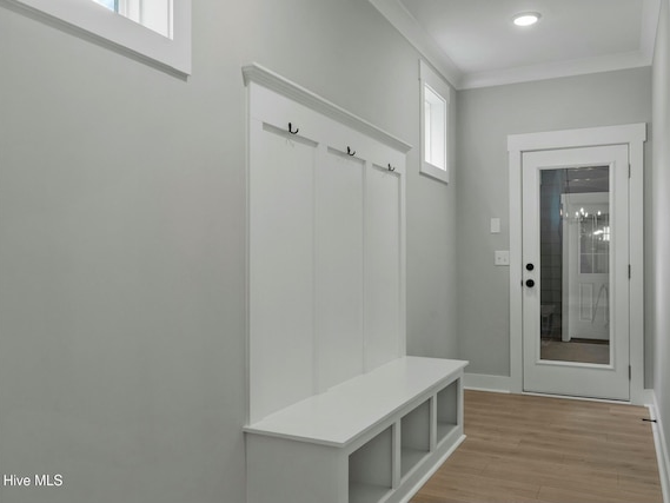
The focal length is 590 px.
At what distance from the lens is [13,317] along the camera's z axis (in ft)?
4.36

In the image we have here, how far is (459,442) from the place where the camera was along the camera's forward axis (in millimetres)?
3538

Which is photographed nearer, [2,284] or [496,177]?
[2,284]

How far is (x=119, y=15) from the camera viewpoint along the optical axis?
5.31 ft

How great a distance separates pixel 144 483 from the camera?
1702 millimetres

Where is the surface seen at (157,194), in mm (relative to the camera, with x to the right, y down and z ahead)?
(-539, -171, 1773)

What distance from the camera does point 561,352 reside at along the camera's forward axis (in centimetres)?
479

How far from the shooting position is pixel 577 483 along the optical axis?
2.92m

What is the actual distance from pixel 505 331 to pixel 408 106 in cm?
216

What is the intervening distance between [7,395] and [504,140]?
4459 millimetres

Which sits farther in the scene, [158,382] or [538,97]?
[538,97]

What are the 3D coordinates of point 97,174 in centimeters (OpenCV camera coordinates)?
(-63, -20, 156)

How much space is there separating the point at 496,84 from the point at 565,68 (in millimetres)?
560

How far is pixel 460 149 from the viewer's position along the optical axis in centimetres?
515

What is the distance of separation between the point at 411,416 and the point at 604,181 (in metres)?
2.71

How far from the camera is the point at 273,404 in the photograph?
2357 millimetres

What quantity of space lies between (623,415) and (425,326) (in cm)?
153

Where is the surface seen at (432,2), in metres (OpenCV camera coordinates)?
(0.60, -1.53, 3.60)

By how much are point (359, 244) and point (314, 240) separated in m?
0.56

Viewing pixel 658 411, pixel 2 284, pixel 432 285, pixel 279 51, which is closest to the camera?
pixel 2 284

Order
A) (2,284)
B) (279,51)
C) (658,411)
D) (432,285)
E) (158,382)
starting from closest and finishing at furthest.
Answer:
(2,284), (158,382), (279,51), (658,411), (432,285)

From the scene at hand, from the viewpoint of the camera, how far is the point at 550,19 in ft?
12.7

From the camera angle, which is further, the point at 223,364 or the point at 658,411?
the point at 658,411
